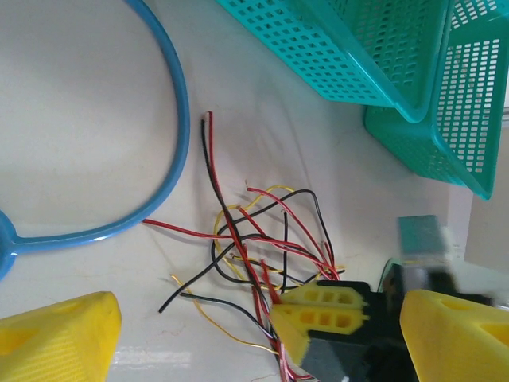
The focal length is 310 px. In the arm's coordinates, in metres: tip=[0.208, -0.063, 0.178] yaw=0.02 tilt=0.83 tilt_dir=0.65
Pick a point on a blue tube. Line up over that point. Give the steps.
Blue tube: pixel (13, 246)
Going straight down, the gripper lands at: (102, 242)
Gap right in the picture ≈ -0.051 m
Gap up in the picture ≈ 0.005 m
Picture right, in the arm's axes = (cos(yaw), sin(yaw)) = (cos(0.02), sin(0.02)) = (1.000, 0.020)
Picture up, in the arm's axes = (-sin(yaw), cos(yaw)) = (-0.020, 1.000)
Move = gap right · picture right + gap up · picture up = -0.051 · (1.000, 0.020) + 0.005 · (-0.020, 1.000) = (-0.051, 0.004) m
New position = tip + move = (0.208, -0.063) + (-0.051, 0.004) = (0.157, -0.059) m
Distance to move = √((-0.051)² + 0.004²) = 0.051 m
Lined up to begin with (within 0.02 m)? 0.051 ≥ 0.02, so no
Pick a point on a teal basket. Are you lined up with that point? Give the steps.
Teal basket: pixel (430, 145)
Going straight down, the gripper lands at: (102, 242)
Gap right in the picture ≈ 0.325 m
Gap up in the picture ≈ 0.086 m
Picture right, in the arm's axes = (cos(yaw), sin(yaw)) = (cos(0.02), sin(0.02)) = (1.000, 0.020)
Picture up, in the arm's axes = (-sin(yaw), cos(yaw)) = (-0.020, 1.000)
Move = gap right · picture right + gap up · picture up = 0.325 · (1.000, 0.020) + 0.086 · (-0.020, 1.000) = (0.323, 0.092) m
New position = tip + move = (0.208, -0.063) + (0.323, 0.092) = (0.531, 0.029) m
Distance to move = √(0.323² + 0.092²) = 0.336 m
Lined up (within 0.02 m)? 0.336 ≥ 0.02, so no
